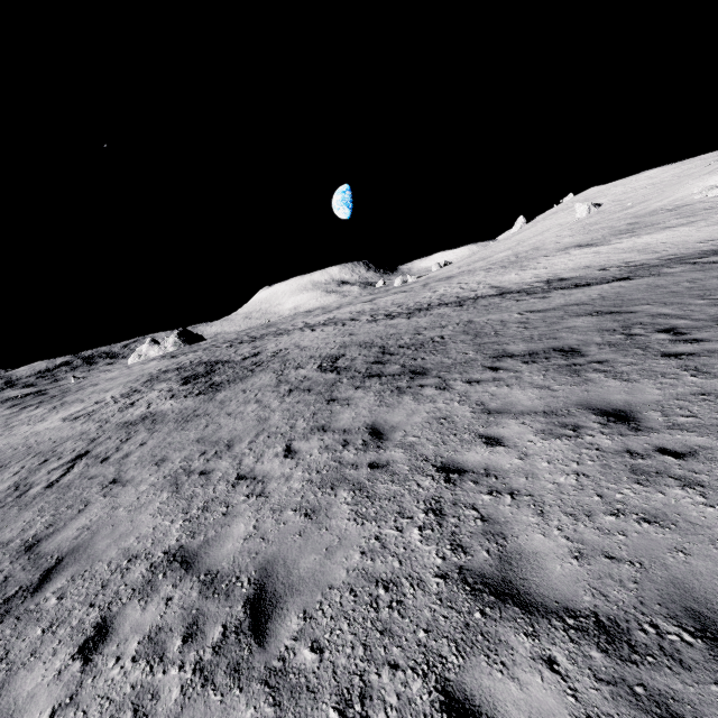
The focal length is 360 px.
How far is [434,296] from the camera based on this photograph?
122ft

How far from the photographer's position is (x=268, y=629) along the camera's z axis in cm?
355

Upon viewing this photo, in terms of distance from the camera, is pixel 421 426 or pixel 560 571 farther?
pixel 421 426

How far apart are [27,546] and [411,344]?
524 inches

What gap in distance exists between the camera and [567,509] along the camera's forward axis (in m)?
4.07

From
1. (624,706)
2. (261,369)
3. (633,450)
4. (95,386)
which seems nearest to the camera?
(624,706)

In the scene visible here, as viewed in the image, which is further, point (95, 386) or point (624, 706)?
point (95, 386)

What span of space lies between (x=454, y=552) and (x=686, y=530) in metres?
2.18

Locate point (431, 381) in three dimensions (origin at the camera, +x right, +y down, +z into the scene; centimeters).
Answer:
(202, 64, 1002)

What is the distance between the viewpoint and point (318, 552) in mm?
4461

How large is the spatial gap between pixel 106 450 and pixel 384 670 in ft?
41.2

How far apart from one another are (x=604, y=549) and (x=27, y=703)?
18.8 ft

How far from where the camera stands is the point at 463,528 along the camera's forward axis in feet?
13.8

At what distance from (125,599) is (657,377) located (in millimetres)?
9200

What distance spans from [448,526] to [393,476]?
1535 millimetres

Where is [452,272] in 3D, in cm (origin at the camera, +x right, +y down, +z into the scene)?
(1771, -1644, 6788)

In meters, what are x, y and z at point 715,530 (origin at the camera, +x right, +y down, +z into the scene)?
(3.32, 1.59, 3.35)

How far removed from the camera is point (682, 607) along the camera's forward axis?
2.77 meters

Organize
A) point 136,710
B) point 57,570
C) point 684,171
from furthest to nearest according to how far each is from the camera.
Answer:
1. point 684,171
2. point 57,570
3. point 136,710

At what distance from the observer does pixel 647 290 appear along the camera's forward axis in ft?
47.1

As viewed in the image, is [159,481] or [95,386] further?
[95,386]

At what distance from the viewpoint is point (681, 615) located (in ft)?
8.93

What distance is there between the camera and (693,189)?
38750 mm
